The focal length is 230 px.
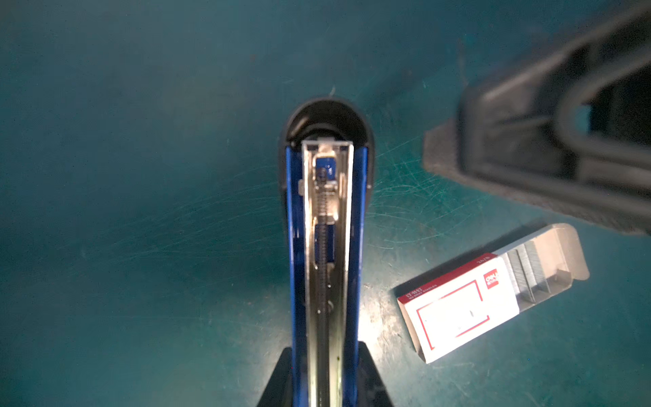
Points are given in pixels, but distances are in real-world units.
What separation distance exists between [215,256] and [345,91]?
0.120 metres

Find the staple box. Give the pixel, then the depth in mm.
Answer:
[465,309], 140 mm

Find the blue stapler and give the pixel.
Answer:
[326, 247]

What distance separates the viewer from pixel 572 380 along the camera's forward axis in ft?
0.532

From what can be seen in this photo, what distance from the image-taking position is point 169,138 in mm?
129

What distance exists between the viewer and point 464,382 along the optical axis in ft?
0.507

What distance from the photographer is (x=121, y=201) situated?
0.421 feet

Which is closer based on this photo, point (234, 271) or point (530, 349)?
point (234, 271)

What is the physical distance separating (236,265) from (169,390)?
0.081 metres

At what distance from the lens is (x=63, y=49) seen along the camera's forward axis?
0.122m

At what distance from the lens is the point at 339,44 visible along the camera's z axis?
13.5 centimetres

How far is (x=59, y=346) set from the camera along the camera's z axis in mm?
129

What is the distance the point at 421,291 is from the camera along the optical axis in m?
0.143

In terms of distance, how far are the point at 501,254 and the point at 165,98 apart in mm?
222

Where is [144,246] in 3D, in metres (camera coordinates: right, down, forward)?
(-0.101, 0.011, 0.131)

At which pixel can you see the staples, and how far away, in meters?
(525,275), 0.151 meters

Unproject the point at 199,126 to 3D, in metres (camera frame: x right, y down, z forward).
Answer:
(-0.069, -0.053, 0.130)

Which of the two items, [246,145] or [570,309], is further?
[570,309]

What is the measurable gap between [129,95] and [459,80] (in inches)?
7.62
